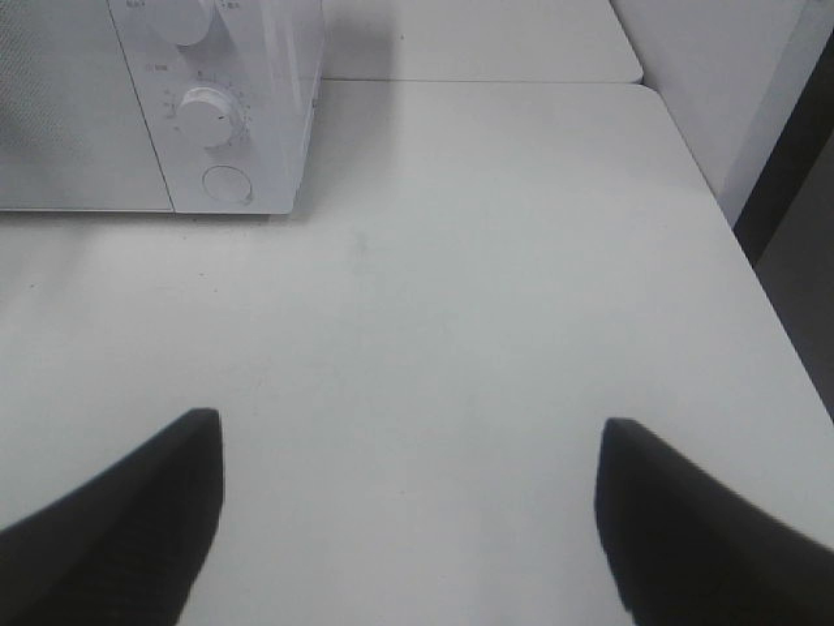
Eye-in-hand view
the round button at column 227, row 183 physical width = 3.4 centimetres.
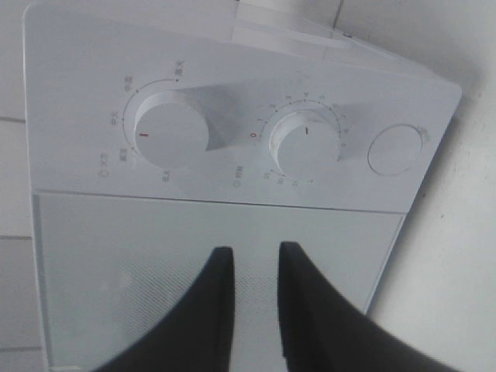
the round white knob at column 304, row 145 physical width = 3.8 centimetres.
